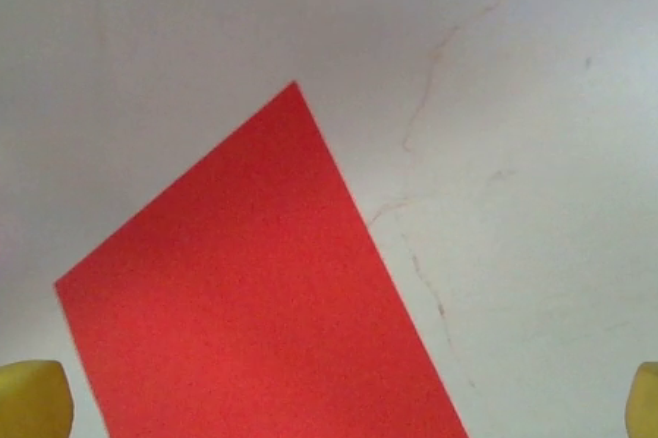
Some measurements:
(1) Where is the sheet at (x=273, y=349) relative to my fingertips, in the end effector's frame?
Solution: 2.8 centimetres left / 7.9 centimetres down / 9.7 centimetres forward
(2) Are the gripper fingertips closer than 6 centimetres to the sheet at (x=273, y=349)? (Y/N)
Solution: N
